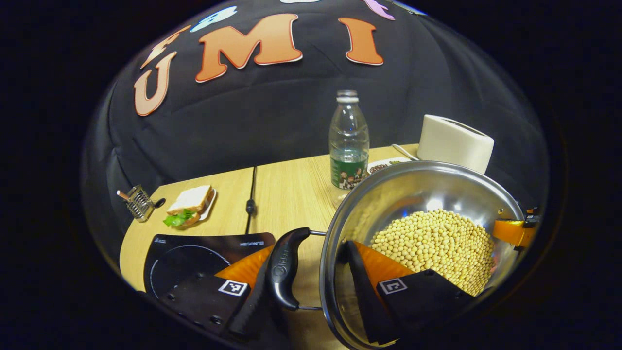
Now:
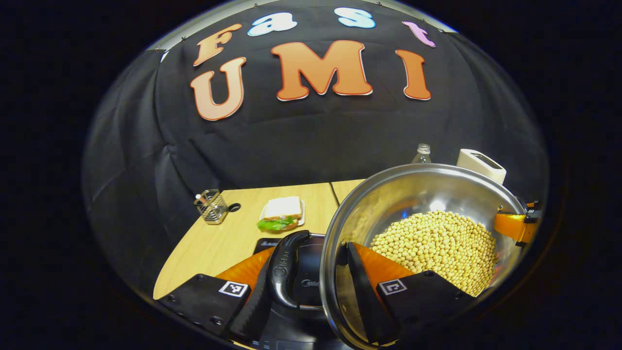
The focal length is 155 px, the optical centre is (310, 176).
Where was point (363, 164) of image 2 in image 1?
[299, 140]
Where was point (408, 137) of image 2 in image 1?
hidden
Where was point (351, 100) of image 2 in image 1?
[277, 69]
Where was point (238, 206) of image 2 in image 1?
[164, 201]
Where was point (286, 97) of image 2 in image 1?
[204, 78]
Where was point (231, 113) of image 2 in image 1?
[158, 105]
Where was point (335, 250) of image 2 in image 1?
on the gripper
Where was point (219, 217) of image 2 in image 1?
[144, 213]
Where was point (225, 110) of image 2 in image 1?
[153, 103]
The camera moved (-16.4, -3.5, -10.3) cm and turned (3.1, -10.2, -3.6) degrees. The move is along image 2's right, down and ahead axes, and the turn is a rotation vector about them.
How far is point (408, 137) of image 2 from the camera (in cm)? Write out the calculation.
In image 1: hidden, so can't triangulate
Depth by eye ≈ 51.6 cm
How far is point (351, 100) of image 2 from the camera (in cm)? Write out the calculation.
In image 1: (277, 69)
Lens distortion: too large to triangulate
Depth by eye ≈ 46.3 cm
